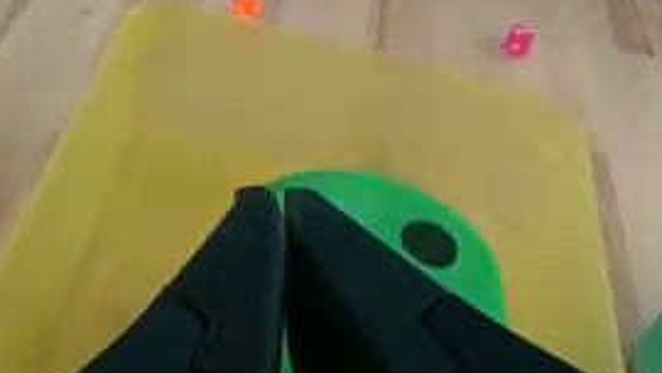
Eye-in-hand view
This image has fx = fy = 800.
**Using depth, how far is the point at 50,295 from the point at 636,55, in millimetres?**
372 mm

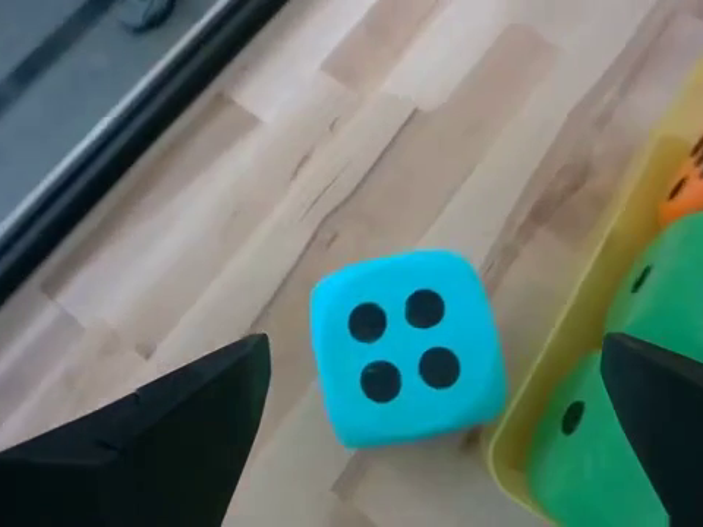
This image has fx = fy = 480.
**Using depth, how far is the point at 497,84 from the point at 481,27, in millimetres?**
48 mm

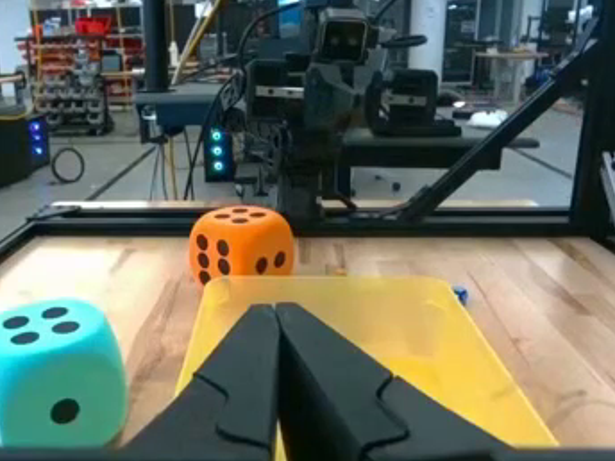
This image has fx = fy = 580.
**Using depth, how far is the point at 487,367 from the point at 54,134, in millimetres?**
5769 mm

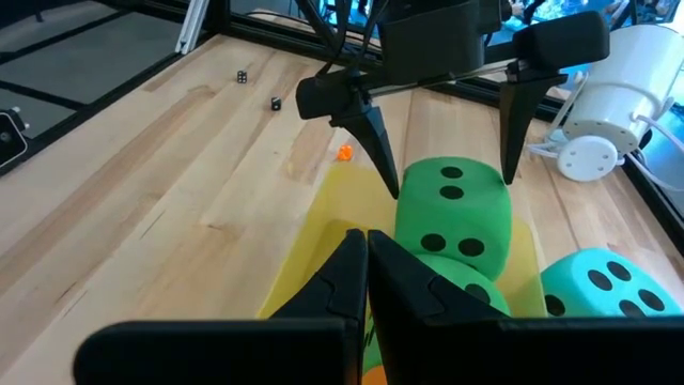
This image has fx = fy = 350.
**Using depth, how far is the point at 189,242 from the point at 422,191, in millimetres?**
207 mm

